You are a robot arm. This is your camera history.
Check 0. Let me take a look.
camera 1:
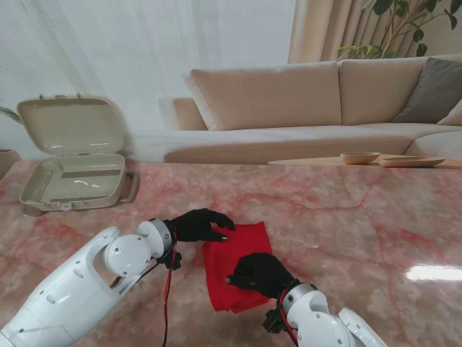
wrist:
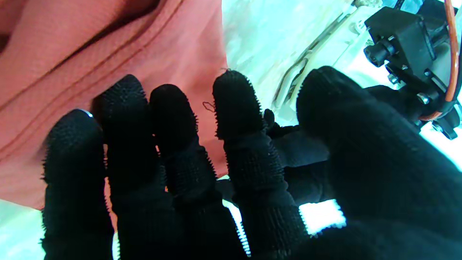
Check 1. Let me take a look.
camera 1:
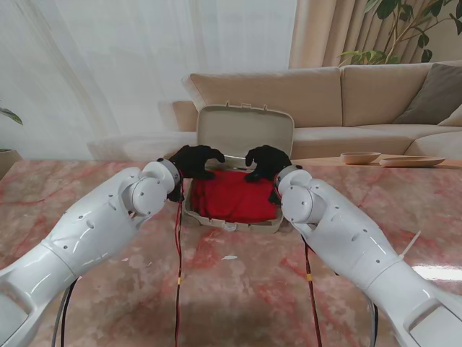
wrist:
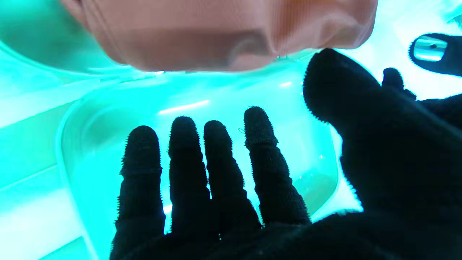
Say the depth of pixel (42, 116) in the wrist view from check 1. 8.6 inches
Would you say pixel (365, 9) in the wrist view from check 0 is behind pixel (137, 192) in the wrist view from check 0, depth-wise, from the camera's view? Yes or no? yes
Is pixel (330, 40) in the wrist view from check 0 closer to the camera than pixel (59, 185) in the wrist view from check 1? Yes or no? no
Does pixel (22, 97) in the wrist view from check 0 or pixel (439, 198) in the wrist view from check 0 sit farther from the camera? pixel (22, 97) in the wrist view from check 0
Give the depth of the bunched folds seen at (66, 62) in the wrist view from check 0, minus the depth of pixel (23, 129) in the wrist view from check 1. -4.8 inches
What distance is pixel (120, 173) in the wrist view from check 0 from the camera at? 3.7 inches
